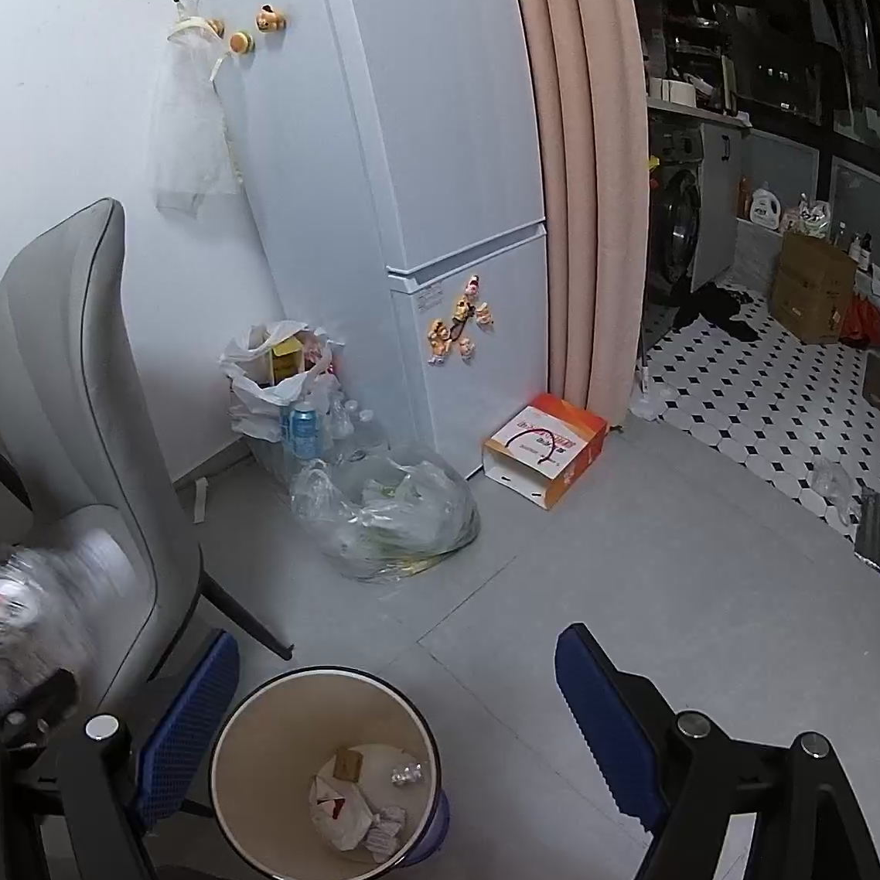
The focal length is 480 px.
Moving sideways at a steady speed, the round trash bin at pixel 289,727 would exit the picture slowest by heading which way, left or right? Right
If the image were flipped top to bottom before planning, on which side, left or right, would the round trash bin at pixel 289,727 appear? Left
